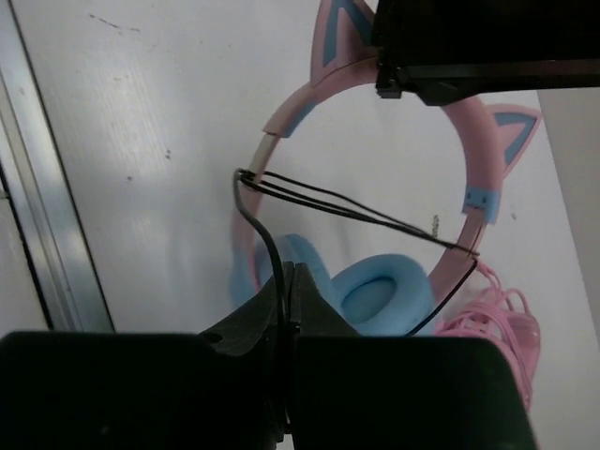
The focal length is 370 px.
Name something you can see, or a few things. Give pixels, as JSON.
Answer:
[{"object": "thin black cable", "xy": [349, 212]}]

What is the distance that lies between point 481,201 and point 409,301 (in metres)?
0.087

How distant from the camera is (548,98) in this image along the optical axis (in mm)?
606

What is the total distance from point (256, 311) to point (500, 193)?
0.211 m

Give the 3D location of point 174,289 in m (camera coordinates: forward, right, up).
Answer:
(0.332, -0.121, -0.060)

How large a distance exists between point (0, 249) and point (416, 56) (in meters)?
0.317

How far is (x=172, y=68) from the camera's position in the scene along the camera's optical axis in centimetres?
34.6

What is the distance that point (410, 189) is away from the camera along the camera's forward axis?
46.9 cm

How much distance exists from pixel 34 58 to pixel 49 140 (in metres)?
0.067

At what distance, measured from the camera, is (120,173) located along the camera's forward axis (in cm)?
31.9

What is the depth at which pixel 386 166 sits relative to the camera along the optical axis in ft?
1.492

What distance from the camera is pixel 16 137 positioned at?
11.34 inches

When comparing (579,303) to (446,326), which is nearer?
(446,326)

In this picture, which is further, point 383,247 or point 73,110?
point 383,247

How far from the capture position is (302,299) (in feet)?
0.328

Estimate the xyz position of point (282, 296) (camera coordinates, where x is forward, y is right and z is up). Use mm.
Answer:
(103, -7, -21)

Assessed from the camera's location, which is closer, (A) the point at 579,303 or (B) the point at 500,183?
(B) the point at 500,183

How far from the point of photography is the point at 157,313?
12.75 inches
